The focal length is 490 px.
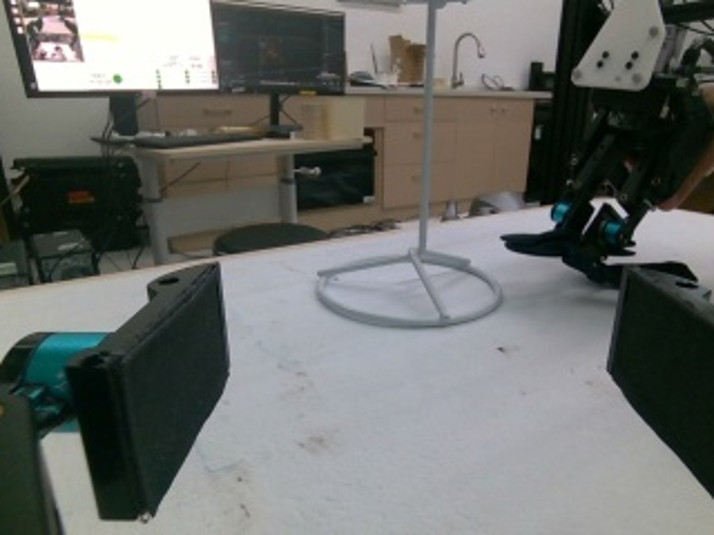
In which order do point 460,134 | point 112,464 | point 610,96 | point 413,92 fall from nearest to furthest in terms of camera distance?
point 112,464, point 610,96, point 413,92, point 460,134

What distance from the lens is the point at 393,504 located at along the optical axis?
17.2 centimetres

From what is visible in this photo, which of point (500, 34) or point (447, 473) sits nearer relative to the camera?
point (447, 473)

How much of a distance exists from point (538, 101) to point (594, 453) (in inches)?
142.05

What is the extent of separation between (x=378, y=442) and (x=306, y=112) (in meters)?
1.639

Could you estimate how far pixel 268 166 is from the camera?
256.9 cm

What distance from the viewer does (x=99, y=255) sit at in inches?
101.81

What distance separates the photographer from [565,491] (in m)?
0.177

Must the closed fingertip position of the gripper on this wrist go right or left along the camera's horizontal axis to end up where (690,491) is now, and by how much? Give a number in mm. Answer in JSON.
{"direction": "right", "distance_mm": 111}

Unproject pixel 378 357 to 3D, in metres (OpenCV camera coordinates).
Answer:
(0.012, 0.050, 0.270)

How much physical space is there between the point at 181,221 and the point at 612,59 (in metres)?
1.740

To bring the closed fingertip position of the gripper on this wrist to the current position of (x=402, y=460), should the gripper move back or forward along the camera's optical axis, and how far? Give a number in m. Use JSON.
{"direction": "forward", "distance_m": 0.081}

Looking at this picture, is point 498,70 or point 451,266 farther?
point 498,70

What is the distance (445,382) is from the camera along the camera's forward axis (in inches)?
9.71

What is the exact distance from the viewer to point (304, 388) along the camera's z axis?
9.55 inches

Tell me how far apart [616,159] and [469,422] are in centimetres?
25.1

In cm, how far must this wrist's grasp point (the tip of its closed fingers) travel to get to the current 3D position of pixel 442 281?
27.5

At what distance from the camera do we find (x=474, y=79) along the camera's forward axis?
3.321 meters

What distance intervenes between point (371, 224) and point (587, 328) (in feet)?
9.205

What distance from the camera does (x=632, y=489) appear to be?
0.580ft

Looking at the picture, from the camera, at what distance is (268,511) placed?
0.559 ft

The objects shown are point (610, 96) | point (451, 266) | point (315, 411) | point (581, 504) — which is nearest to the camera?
point (581, 504)

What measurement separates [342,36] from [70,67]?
992mm

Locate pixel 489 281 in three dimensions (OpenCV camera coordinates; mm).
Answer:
(103, 11, 375)

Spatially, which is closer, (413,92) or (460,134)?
(413,92)

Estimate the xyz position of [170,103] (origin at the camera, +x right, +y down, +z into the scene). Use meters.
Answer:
(-0.888, -0.783, 2.330)

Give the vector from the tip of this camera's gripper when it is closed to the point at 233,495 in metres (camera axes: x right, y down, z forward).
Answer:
(-0.058, 0.076, 0.064)
